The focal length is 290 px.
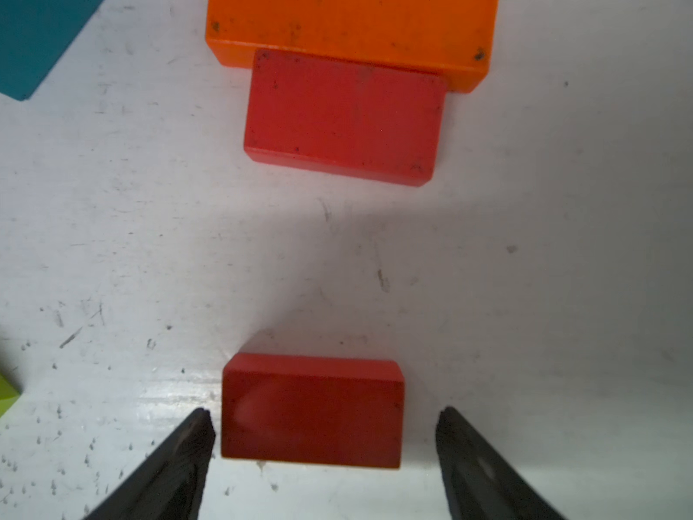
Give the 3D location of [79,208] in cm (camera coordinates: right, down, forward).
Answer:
(-10.1, -1.8, 10.2)

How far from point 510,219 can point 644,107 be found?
2.28 inches

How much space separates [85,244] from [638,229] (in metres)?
0.20

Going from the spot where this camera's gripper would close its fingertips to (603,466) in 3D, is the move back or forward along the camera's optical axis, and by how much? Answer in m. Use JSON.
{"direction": "forward", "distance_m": 0.022}

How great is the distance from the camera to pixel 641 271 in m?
0.11

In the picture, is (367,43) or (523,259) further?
(523,259)

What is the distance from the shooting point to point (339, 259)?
0.354ft

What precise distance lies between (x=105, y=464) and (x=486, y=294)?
0.522 feet

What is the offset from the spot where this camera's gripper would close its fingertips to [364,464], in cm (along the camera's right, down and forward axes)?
(1.2, 1.4, 0.3)

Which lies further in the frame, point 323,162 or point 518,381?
point 518,381

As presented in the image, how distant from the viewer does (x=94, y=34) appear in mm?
99

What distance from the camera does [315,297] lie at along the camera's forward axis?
0.11 m

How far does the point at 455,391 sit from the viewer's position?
0.11 meters

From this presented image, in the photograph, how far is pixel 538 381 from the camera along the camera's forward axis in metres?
0.11

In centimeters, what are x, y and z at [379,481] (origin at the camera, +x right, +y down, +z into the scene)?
(1.2, 8.0, 11.4)

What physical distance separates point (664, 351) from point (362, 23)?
0.15 metres

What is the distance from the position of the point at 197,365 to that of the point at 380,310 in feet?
0.24

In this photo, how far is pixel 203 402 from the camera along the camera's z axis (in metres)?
0.11

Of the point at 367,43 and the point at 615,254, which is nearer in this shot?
the point at 367,43

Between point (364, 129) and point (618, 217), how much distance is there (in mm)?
97

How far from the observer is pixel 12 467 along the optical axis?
0.11 metres

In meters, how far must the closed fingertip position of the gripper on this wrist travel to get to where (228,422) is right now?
0.03

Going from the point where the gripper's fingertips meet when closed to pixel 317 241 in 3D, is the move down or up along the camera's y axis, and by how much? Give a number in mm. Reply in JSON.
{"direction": "up", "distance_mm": 56}

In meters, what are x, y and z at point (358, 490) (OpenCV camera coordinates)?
(0.004, 0.083, 0.114)

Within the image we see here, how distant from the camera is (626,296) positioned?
11.4cm
